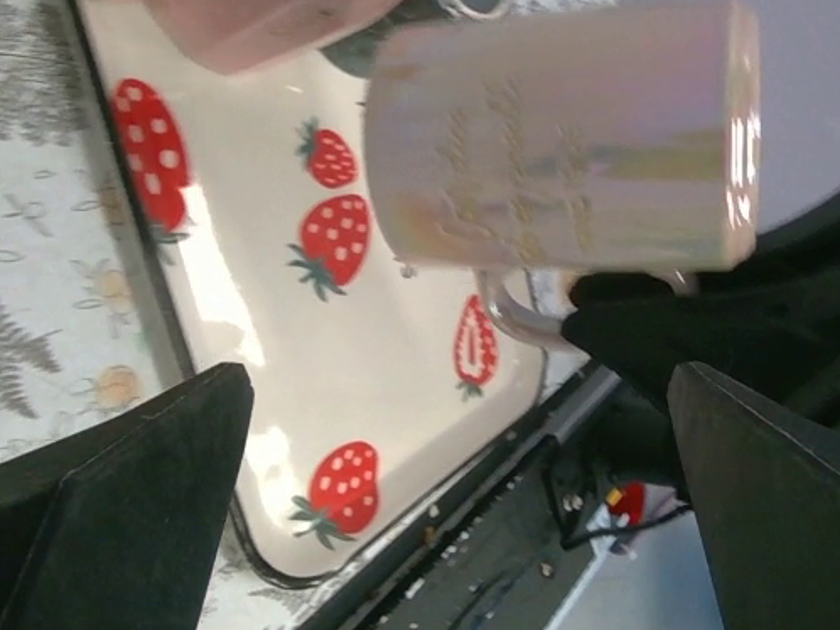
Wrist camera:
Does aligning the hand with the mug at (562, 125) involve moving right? yep
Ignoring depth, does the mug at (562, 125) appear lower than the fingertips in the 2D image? nope
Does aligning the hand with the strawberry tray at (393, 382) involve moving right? nope
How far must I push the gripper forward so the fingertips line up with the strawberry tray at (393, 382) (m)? 0.146 m
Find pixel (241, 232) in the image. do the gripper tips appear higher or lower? lower
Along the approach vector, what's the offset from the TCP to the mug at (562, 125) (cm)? 8.6 cm
